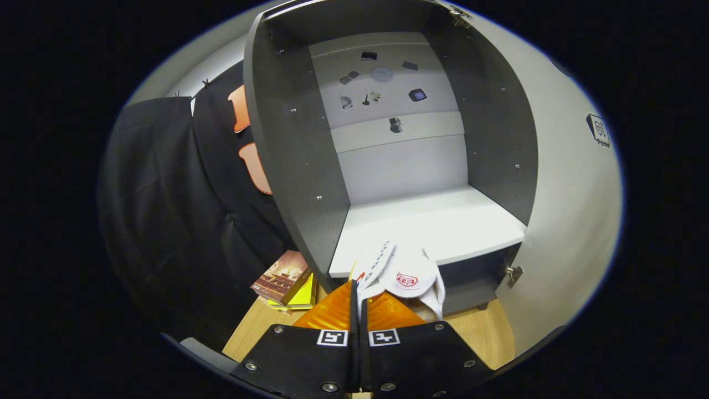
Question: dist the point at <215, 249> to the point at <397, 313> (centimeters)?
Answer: Roughly 96.2 cm.

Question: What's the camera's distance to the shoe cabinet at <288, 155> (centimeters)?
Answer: Roughly 20.7 cm.

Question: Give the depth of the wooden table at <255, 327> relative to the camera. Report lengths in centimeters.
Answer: Roughly 40.3 cm.

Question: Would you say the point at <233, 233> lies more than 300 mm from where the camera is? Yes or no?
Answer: Yes.

